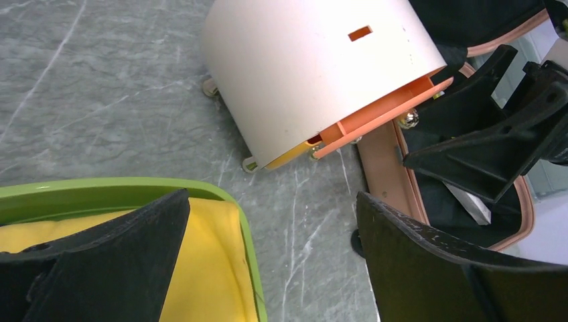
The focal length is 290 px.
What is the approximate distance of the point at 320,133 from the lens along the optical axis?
26.3cm

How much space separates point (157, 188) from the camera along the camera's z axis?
282 millimetres

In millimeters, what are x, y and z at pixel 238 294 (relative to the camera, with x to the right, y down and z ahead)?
(-44, 129, 283)

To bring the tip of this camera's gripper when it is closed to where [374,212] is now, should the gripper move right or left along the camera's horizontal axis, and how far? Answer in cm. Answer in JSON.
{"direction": "right", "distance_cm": 4.4}

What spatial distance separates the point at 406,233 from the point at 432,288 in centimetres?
1.9

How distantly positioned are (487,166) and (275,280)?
289mm

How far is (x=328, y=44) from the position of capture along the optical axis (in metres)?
0.242

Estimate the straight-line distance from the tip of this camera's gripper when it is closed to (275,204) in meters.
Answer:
0.287

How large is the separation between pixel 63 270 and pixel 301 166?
42.1 centimetres

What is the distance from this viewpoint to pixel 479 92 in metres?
0.289

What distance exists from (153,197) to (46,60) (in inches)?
8.32

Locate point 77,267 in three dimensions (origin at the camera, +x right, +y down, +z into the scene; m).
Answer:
(-0.050, 0.025, 0.069)

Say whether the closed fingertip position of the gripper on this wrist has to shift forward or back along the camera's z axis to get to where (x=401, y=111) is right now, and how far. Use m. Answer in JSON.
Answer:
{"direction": "forward", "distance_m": 0.092}

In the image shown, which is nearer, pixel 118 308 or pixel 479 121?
pixel 118 308

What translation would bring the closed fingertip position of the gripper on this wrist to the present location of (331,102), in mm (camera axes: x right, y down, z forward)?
(47, -68, 95)

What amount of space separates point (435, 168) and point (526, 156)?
6.4 cm

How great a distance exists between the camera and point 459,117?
0.307m

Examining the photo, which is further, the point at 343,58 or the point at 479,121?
the point at 479,121

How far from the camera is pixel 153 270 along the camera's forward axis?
0.109m

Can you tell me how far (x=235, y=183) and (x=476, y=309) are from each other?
366 millimetres

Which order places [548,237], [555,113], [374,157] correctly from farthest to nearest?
[548,237] > [374,157] > [555,113]

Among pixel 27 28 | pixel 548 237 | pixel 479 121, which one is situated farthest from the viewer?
pixel 548 237

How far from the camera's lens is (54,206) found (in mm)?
255

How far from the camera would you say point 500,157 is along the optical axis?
0.766 ft

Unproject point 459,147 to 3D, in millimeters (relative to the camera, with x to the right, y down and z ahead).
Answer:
(149, -13, 241)

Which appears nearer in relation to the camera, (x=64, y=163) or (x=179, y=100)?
(x=64, y=163)

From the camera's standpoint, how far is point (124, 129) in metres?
0.352
